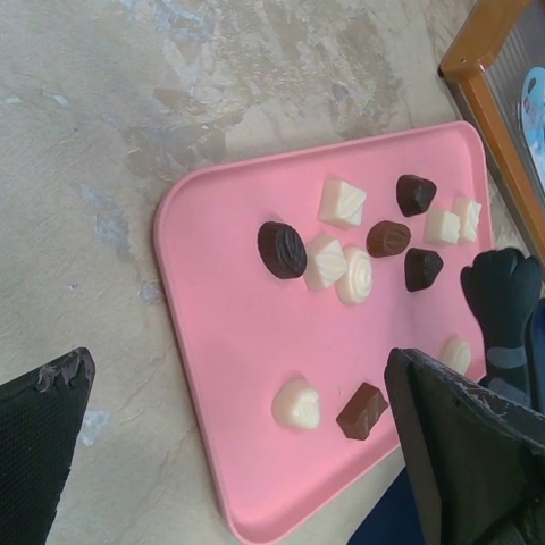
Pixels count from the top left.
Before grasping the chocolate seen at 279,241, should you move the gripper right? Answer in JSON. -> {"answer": true}
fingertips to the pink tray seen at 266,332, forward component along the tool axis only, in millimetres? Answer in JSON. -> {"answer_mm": 89}
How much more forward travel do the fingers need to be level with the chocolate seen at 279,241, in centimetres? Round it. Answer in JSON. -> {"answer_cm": 12}
